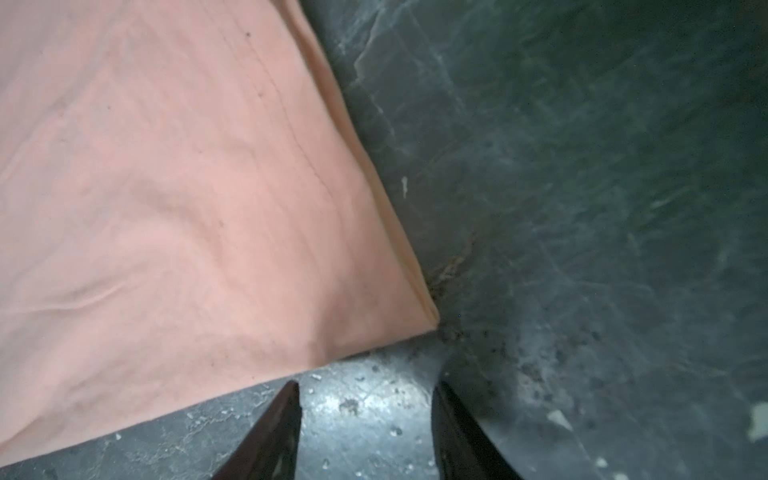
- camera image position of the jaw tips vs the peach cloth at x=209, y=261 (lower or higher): Lower
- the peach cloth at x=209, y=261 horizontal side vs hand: Left
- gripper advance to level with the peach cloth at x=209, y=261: 0.04m
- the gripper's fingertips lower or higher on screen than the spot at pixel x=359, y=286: Lower
